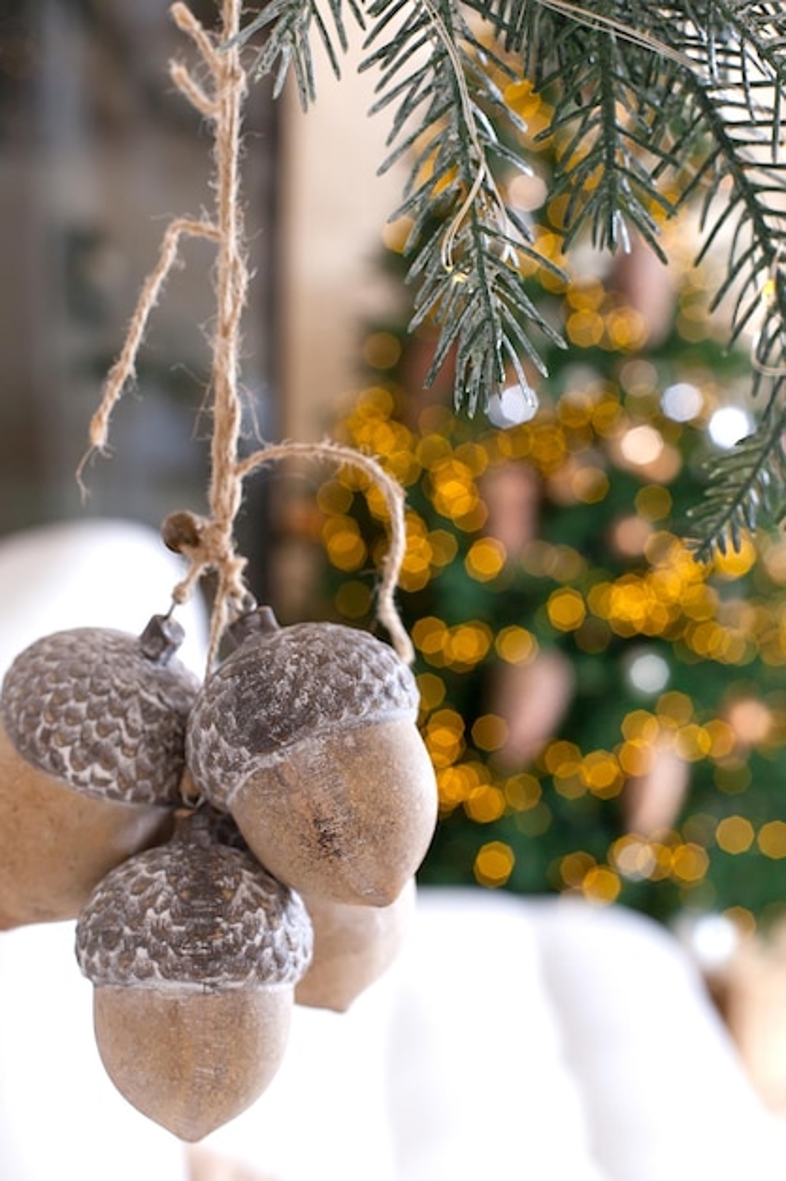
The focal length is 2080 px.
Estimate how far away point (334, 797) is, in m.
0.527
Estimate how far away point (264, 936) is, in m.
0.534
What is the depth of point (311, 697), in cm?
53.4
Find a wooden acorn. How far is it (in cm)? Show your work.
Pixel: (191, 976)
Edge pixels: (191, 1138), (195, 814)
Apparent span = √((195 - 191)² + (1138 - 814)²) = 324 px
Real span ≈ 8.3 cm
Distance from the camera = focal length · real span / apparent span = 2080 · 8.3 / 324 = 53.3 cm
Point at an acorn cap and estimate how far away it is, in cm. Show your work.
Pixel: (193, 919)
Edge pixels: (80, 919), (310, 923)
Apparent span = √((310 - 80)² + (923 - 919)²) = 230 px
Real span ≈ 5.9 cm
Distance from the camera = focal length · real span / apparent span = 2080 · 5.9 / 230 = 53.4 cm
